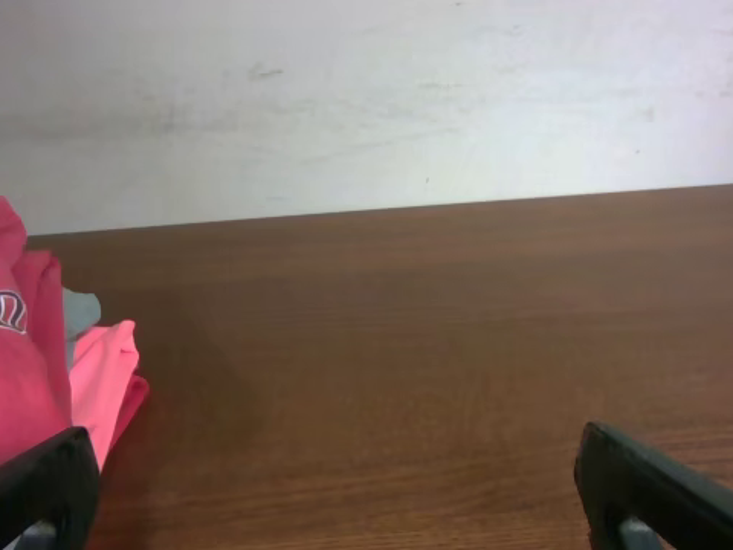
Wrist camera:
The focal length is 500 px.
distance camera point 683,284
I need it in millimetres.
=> 458 mm
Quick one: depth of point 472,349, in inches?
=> 15.2 in
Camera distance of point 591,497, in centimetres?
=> 9.2 cm
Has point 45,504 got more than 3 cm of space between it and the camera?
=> yes
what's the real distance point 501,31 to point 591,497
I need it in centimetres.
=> 55.8 cm
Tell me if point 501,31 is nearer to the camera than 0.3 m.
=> no
